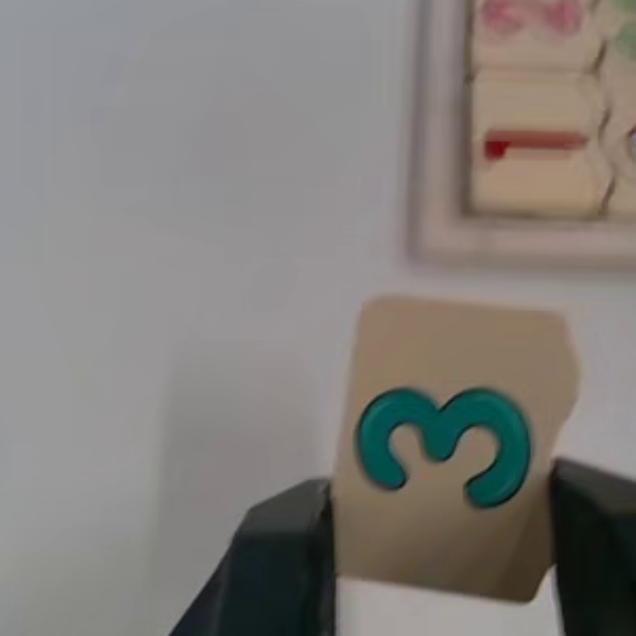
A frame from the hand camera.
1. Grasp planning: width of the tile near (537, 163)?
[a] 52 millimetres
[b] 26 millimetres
[b]
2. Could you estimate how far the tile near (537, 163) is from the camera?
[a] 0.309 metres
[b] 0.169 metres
[b]
